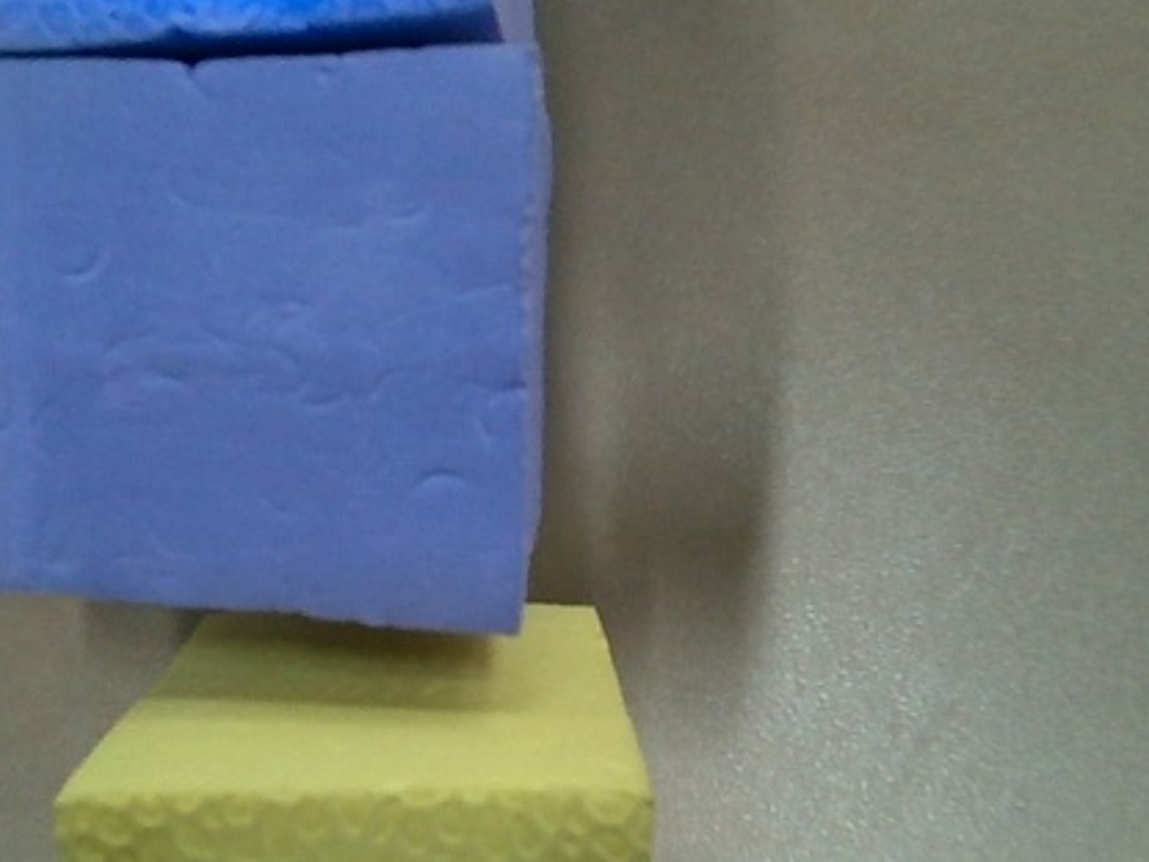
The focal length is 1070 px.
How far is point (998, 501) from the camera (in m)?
0.16
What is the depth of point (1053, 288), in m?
0.16
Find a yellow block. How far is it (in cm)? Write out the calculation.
Pixel: (360, 852)
Opposite edges: (62, 846), (647, 846)
Span in pixels = 647 - 62 = 585 px
Real span: about 5.7 cm
Distance = focal length * real span / span in pixels = 1070 * 5.7 / 585 = 10.4 cm
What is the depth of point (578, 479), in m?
0.17
